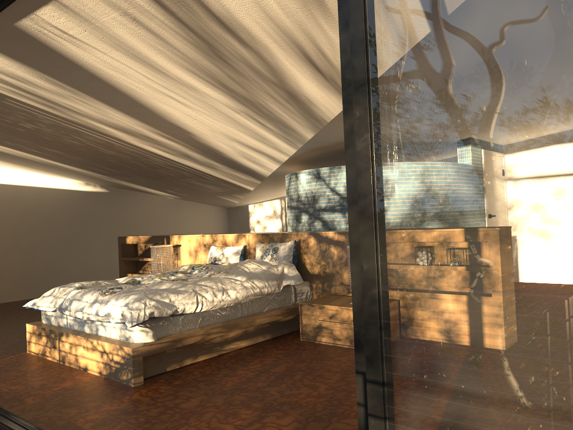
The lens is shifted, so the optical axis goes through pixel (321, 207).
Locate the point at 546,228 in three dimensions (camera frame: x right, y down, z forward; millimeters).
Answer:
(469, 43, 1027)

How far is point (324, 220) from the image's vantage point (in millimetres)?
6076

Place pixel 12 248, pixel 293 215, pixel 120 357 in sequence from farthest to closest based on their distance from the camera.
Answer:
pixel 12 248 > pixel 293 215 > pixel 120 357

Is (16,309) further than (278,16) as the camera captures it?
Yes

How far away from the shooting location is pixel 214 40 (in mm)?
3299

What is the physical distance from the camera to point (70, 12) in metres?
3.03

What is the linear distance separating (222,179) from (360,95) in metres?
7.01

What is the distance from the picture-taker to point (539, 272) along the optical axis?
104 cm

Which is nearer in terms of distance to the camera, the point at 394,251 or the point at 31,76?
the point at 394,251

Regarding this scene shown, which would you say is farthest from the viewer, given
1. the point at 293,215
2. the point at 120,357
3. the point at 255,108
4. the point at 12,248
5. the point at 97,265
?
the point at 97,265

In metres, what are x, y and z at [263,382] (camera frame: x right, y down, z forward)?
(-0.40, 1.21, 3.42)

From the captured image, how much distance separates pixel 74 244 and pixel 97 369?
18.7ft

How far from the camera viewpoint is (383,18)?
1263 millimetres

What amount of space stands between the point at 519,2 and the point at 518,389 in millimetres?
831

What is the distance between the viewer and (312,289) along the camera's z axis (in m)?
5.16

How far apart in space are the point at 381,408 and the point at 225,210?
10537mm

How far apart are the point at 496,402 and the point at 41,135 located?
20.5 feet

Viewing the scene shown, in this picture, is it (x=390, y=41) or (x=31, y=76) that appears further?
(x=31, y=76)

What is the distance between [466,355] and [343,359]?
2887mm

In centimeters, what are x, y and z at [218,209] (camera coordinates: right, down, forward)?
(-236, 4, 1137)

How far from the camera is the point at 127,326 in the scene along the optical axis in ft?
11.3

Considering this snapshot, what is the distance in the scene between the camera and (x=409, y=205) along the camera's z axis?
1225 millimetres

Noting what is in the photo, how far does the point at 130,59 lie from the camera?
3.65 m
